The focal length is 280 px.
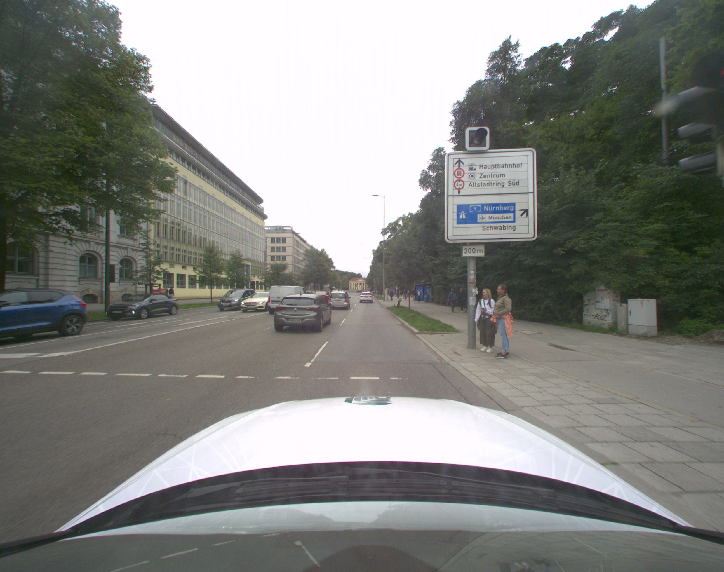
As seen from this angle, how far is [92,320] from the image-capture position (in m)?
10.5

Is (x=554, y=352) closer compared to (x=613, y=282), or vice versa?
(x=554, y=352)

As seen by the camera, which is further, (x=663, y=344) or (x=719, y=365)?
(x=663, y=344)

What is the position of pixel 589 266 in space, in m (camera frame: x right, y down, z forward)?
(8.41, -0.69, 10.43)

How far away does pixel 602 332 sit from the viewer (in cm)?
962

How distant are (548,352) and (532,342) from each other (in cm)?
126

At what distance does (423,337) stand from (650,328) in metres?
6.97

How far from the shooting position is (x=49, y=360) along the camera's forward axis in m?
5.97

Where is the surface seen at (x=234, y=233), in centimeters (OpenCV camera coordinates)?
(-2462, -997, 5501)

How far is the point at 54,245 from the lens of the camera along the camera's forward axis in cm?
2299

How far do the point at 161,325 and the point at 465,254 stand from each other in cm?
1288

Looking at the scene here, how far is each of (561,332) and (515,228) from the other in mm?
4765

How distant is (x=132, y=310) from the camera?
16.5 meters

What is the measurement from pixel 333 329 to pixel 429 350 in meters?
4.85

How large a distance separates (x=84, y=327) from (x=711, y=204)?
22.8 m

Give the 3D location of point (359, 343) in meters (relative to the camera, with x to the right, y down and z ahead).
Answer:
(-0.07, 1.69, 8.44)

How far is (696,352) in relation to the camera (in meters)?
6.47

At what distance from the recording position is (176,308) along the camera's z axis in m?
19.7

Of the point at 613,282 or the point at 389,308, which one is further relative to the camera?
the point at 389,308

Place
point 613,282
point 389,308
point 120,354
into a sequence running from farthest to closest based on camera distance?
point 389,308 > point 613,282 > point 120,354

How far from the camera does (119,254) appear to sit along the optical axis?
29310 millimetres

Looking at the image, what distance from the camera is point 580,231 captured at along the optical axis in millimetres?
11185

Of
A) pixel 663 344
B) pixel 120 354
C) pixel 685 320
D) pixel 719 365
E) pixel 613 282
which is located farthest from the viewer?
pixel 685 320
